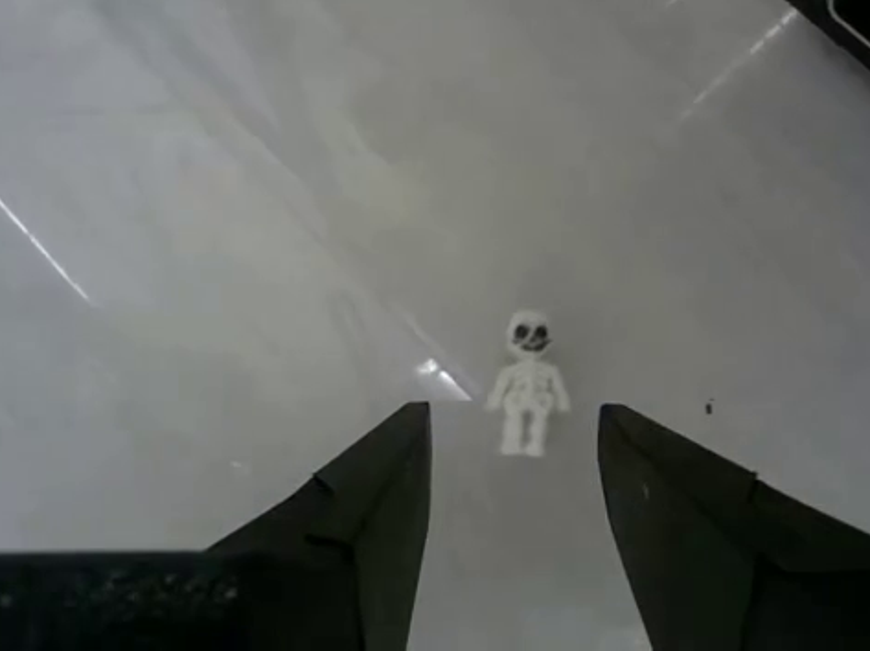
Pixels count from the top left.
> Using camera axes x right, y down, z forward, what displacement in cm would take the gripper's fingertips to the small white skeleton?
(0.6, -0.2, 4.1)
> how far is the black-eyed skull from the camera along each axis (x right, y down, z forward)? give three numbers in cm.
(1.7, 0.3, 15.3)
